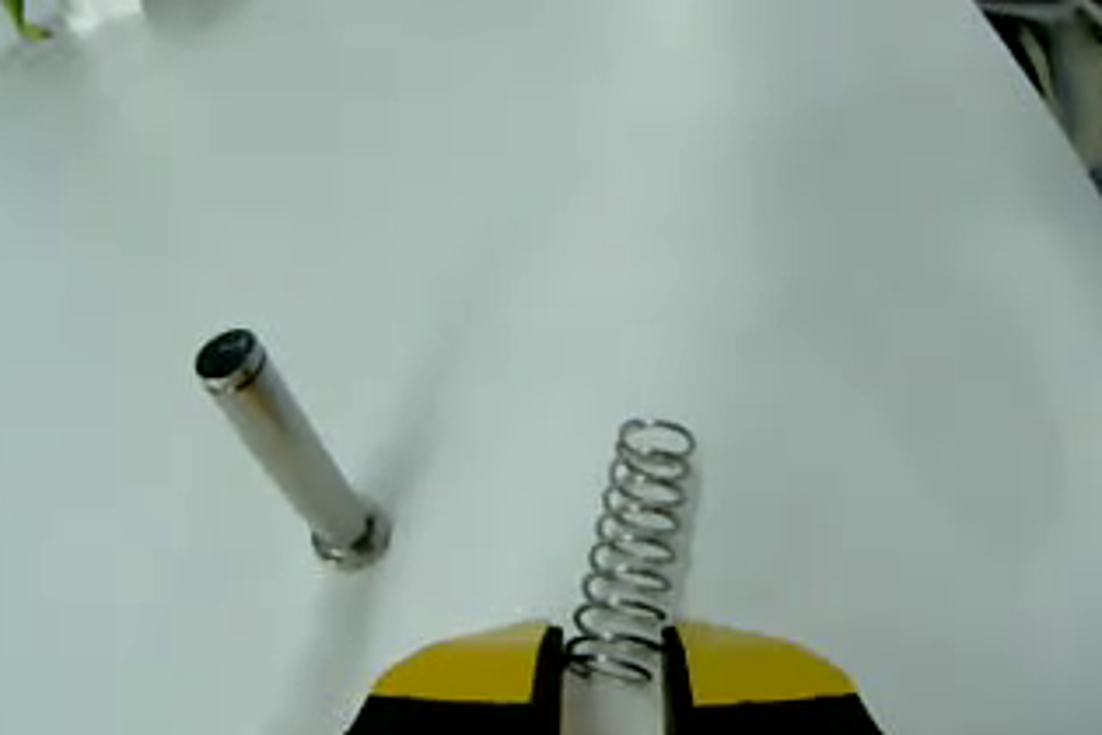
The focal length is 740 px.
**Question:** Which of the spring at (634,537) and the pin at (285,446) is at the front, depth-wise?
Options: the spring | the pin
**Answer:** the pin

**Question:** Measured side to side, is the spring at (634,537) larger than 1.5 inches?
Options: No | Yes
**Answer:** No

